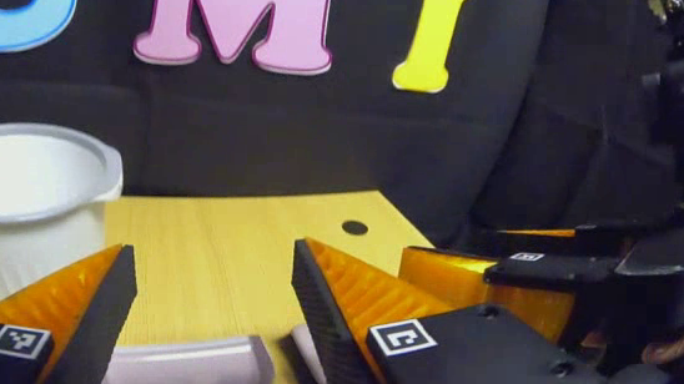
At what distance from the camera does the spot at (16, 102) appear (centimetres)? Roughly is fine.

Approx. 42cm

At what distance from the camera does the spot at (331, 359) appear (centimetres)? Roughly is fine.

Approx. 11cm

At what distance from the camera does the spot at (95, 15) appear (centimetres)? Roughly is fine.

Approx. 40cm

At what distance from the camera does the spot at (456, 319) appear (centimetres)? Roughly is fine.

Approx. 10cm

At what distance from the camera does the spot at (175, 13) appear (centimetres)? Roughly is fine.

Approx. 44cm

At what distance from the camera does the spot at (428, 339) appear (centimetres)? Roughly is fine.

Approx. 9cm

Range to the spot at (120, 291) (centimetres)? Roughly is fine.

Approx. 12cm

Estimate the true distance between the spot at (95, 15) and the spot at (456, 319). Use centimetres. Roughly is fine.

Approx. 55cm

